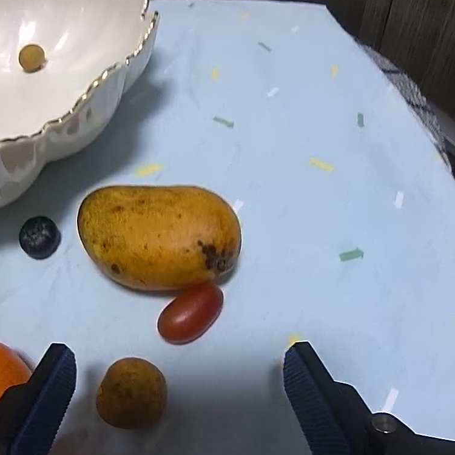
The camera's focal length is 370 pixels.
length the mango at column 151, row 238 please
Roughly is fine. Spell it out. seven centimetres
